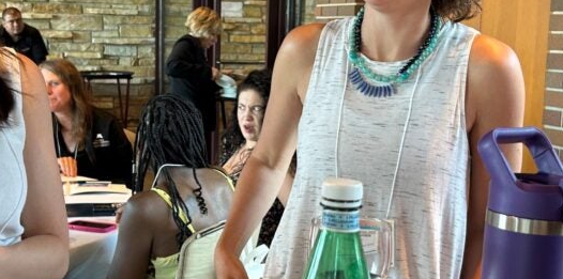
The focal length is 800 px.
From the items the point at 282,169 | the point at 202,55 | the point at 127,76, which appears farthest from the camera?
the point at 127,76

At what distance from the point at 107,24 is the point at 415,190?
28.0ft

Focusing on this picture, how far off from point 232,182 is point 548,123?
4.59 ft

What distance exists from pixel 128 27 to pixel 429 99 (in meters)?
8.54

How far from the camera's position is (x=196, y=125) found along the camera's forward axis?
10.1 feet

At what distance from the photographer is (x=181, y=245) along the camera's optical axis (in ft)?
8.33

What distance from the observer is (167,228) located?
8.28 feet

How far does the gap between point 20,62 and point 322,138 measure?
0.64m

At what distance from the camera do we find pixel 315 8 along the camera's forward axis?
18.1 feet

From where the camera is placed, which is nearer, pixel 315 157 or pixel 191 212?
pixel 315 157

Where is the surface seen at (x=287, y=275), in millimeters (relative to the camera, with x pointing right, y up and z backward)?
(12, -295, -1745)

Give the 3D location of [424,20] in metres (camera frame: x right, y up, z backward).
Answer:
(0.30, 0.25, -1.73)

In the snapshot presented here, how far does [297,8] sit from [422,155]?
482 centimetres

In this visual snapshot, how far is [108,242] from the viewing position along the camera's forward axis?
2.72 meters

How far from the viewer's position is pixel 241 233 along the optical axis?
178cm

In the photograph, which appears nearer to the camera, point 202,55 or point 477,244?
point 477,244

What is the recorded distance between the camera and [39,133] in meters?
1.51

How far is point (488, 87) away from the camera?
5.32 feet

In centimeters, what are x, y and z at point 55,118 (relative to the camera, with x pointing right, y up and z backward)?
(-119, 11, -417)

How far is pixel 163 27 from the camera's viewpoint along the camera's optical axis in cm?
981

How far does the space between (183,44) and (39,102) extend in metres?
5.76

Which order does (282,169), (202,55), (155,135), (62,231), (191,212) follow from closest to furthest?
1. (62,231)
2. (282,169)
3. (191,212)
4. (155,135)
5. (202,55)

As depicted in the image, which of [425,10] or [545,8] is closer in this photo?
[425,10]
